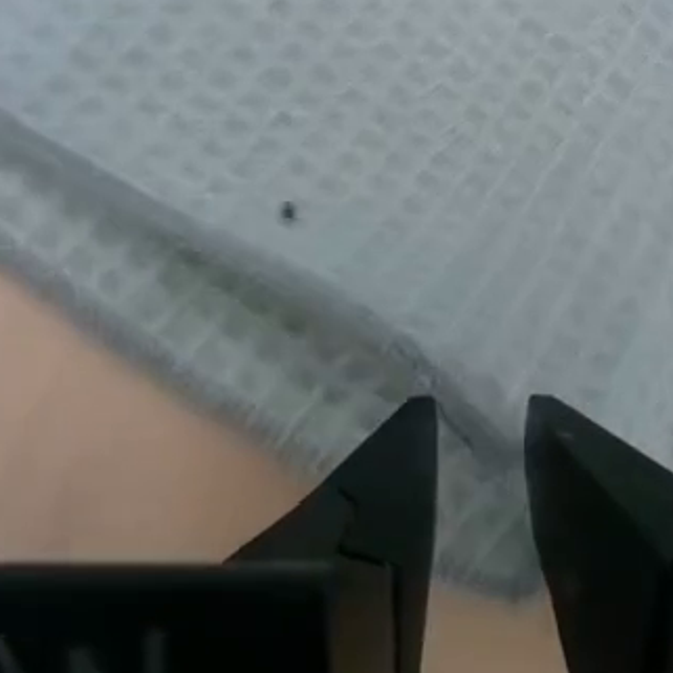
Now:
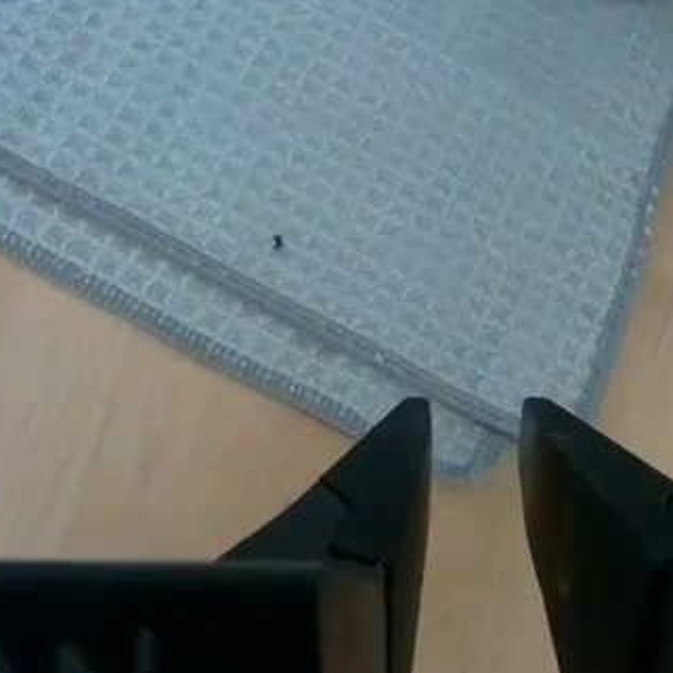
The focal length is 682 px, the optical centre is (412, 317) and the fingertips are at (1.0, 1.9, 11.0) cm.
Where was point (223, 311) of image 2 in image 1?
[199, 320]
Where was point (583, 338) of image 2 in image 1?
out of view
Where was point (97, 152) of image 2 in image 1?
[54, 77]
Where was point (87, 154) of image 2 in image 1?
[39, 78]
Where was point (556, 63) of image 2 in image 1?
out of view
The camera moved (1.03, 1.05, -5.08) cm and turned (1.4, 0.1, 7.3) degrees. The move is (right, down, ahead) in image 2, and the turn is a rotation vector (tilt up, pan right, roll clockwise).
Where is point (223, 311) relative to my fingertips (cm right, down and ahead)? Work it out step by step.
In image 1: (199, 320)
Lens distortion: small
Without the rotation = (199, 320) rotated by (-1.4, -0.1, -7.3) degrees = (201, 364)
Shift in y = 364 - 311 = 53 px
Pixels from centre = 364 - 317 = 47 px
Depth = (focal length * move down - pixels from centre * move ahead) / shift = (682 * 1.05 - 47 * (-5.08)) / 53 = (716.1 - (-238.76)) / 53 = 954.86 / 53 = 18.0 cm
Right of the camera = (x - centre x) * depth / focal length = (223 - 412) * 18.0 / 682 = -5.0 cm
Down from the camera = (y - centre y) * depth / focal length = (311 - 317) * 18.0 / 682 = -0.2 cm
Offset = (right, down, depth) - fingertips = (-5.0, -0.2, 18.0) - (1.0, 1.9, 11.0) = (-6.0, -2.1, 7.0) cm
Between the fingers? no
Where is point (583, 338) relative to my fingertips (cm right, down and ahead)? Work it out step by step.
In image 1: out of view, so can't triangulate
Estimated depth ~ 19.6 cm
Right of the camera = (x - centre x) * depth / focal length = (583 - 412) * 19.6 / 682 = 4.9 cm
Down from the camera = (y - centre y) * depth / focal length = (338 - 317) * 19.6 / 682 = 0.6 cm
Offset = (right, down, depth) - fingertips = (4.9, 0.6, 19.6) - (1.0, 1.9, 11.0) = (3.9, -1.3, 8.6) cm
Between the fingers? no
